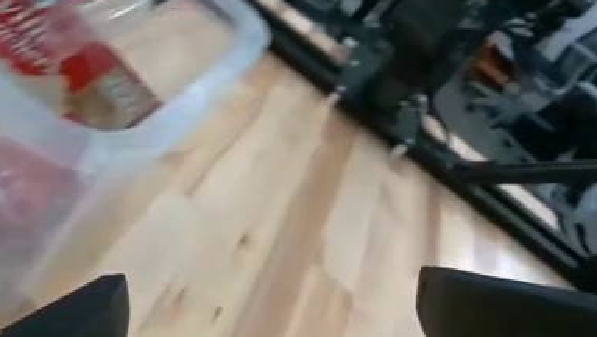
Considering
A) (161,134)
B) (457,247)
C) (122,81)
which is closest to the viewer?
(161,134)

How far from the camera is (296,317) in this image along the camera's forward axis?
37.8 cm

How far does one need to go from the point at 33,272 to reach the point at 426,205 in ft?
1.64

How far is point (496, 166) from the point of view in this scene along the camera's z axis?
0.71 metres

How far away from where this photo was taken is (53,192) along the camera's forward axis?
0.582 ft

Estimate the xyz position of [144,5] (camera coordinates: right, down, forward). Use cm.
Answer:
(-8.8, -9.2, 28.3)

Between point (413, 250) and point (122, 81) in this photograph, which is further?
point (413, 250)

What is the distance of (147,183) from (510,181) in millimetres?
513

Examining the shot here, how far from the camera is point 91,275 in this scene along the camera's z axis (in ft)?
0.95

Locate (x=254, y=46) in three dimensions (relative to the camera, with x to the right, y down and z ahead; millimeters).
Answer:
(-24, -65, 275)

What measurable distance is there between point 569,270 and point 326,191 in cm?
42.5

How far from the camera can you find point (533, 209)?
2.637 feet

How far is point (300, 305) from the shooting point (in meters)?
0.39

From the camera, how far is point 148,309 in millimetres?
301

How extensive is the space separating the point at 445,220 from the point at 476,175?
0.335ft

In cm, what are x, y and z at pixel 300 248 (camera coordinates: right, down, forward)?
(0.0, 6.9, 43.6)

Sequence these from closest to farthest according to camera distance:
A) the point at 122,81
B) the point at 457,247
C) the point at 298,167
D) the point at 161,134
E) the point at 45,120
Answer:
the point at 45,120 → the point at 161,134 → the point at 122,81 → the point at 298,167 → the point at 457,247

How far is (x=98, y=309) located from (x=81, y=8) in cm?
22.5

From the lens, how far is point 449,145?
73.2 cm

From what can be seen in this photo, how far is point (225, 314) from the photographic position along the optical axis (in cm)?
33.6

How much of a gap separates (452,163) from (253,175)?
0.35m

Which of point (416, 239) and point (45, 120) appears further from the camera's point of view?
point (416, 239)

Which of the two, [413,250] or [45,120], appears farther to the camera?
[413,250]
